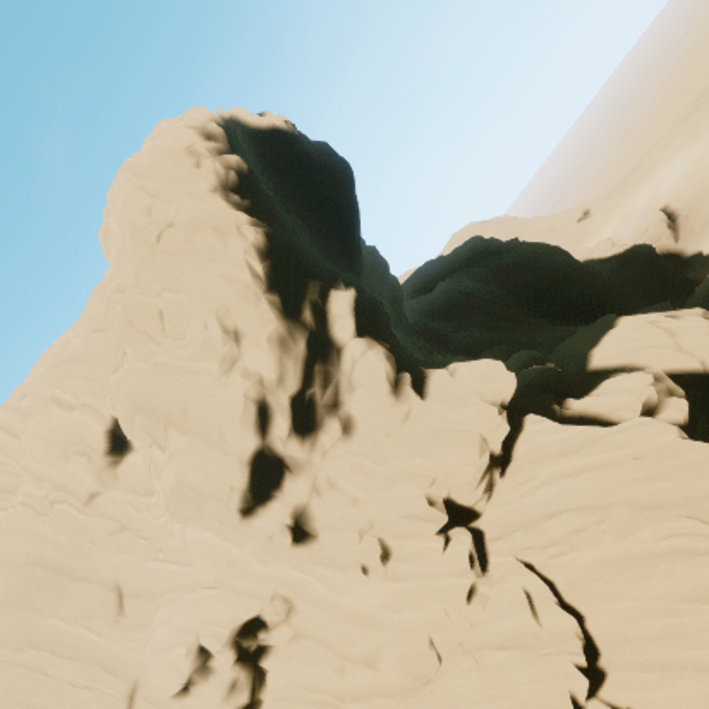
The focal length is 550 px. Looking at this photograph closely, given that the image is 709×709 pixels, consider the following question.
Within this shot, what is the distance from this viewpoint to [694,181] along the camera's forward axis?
8054 cm

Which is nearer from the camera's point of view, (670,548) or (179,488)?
(670,548)

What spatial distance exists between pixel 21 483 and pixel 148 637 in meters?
13.7

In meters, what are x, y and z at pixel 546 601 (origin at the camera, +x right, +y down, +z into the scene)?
(5.90, 7.63, 16.14)

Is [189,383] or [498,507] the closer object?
[498,507]

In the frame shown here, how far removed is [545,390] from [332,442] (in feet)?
31.4

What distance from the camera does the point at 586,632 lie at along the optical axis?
598 inches

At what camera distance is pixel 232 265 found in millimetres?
21302

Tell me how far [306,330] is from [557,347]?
55.8 ft

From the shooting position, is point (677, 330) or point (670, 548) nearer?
point (670, 548)

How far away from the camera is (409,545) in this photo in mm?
19590

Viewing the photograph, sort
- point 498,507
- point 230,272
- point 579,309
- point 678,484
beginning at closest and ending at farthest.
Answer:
point 678,484, point 498,507, point 230,272, point 579,309

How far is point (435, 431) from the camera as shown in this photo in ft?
69.3

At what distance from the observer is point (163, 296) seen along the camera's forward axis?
22.8 m

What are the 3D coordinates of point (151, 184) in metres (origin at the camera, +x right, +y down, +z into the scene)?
(-8.69, -7.12, 24.49)

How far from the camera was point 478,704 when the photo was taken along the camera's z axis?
1551cm

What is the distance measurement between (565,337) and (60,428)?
29287mm

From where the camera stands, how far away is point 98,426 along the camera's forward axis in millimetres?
26851

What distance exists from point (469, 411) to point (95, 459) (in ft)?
60.6

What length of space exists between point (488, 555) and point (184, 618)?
12419 mm

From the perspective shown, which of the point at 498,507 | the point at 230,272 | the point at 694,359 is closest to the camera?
the point at 498,507

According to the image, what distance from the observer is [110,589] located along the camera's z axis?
999 inches

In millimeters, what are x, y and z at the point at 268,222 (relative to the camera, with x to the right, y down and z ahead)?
(-3681, -5495, 24228)
